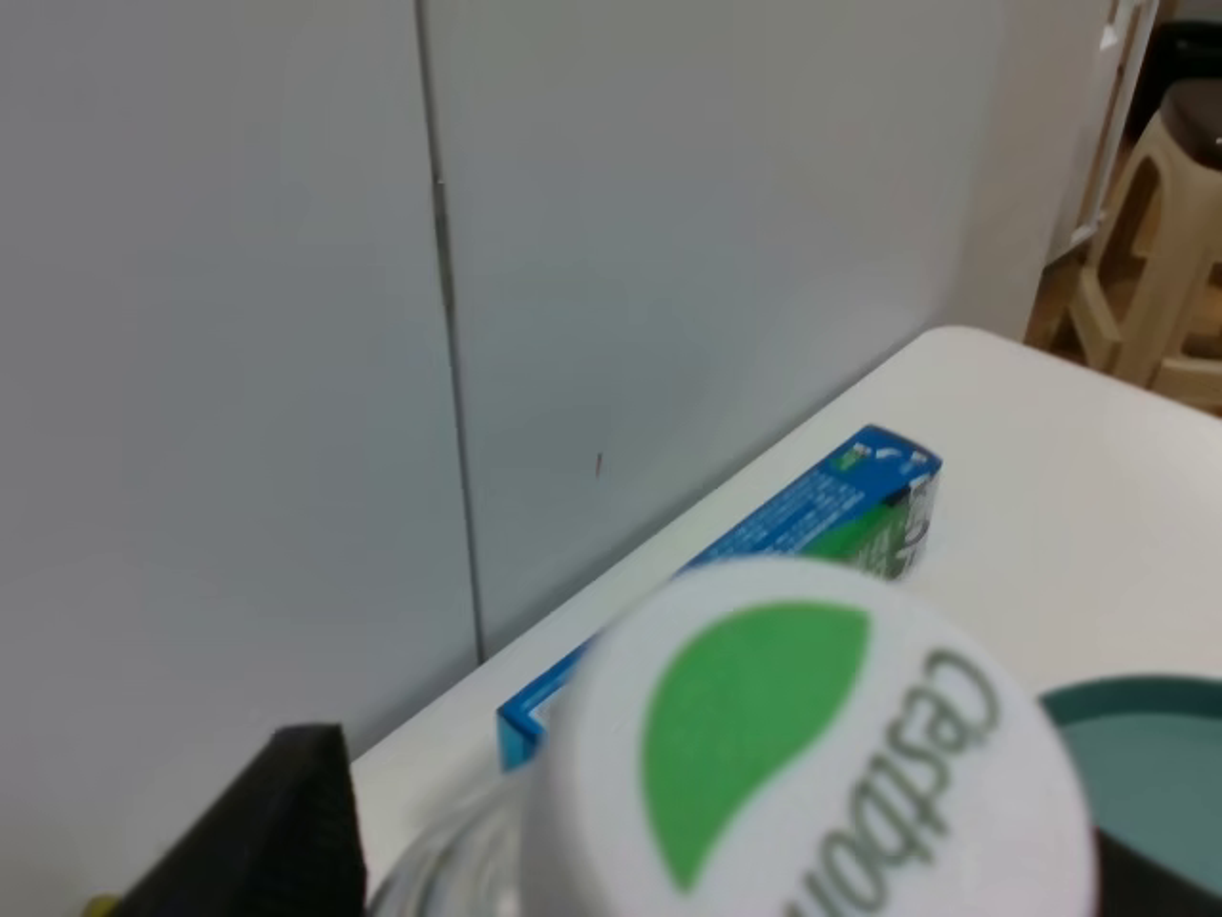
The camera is 36 centimeters above the table.
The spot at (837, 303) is 6 centimeters above the table.
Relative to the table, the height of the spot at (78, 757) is 8 centimeters.
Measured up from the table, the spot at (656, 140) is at 19 centimeters.
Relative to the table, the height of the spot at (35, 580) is 14 centimeters.
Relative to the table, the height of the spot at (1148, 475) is 0 centimeters.
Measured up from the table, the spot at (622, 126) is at 20 centimeters.
